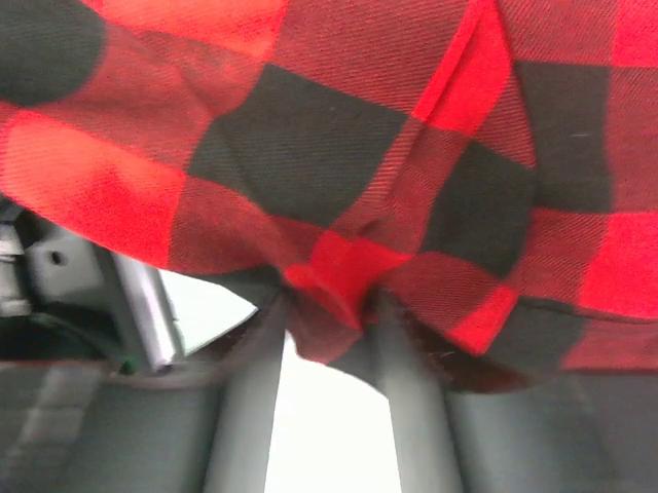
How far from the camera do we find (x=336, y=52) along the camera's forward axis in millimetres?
99

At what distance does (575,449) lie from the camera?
0.03 metres

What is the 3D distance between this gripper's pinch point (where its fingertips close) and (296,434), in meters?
0.09

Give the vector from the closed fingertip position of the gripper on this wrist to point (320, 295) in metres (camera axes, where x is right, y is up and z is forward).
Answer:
(-0.003, 0.001, -0.023)

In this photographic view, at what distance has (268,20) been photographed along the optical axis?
0.327 ft

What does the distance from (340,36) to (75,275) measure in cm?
13.2

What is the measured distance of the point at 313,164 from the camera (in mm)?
108

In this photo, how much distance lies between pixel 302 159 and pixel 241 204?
0.02m

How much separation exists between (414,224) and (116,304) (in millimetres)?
122

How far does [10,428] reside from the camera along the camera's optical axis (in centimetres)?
3.1

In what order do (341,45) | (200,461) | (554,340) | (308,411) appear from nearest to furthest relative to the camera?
(200,461) < (341,45) < (554,340) < (308,411)

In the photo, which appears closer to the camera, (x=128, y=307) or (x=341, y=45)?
(x=341, y=45)

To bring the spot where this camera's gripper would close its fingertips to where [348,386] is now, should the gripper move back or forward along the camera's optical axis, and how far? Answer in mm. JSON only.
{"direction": "forward", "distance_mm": 29}

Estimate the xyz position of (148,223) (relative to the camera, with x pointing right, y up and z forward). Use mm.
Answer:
(-51, 6, 111)

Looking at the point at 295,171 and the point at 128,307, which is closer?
the point at 295,171

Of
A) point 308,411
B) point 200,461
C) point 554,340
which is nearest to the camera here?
point 200,461

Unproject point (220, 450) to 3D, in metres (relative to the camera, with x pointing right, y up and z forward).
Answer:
(-0.019, -0.035, 0.067)

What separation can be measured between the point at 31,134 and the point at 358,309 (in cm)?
10.5

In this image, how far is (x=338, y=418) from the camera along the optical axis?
0.19m

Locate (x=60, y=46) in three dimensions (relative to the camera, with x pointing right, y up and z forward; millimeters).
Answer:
(-70, 50, 103)

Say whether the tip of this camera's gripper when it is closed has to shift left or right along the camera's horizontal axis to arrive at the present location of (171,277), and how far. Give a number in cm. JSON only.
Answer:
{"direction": "left", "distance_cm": 6.3}

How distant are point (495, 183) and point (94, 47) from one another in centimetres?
11.7

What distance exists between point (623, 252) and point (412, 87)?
0.09m

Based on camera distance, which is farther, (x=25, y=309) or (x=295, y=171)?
(x=25, y=309)

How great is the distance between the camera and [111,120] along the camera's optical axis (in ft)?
0.34

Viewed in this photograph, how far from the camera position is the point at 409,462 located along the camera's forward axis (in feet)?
0.29

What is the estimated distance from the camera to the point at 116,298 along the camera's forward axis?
0.16m
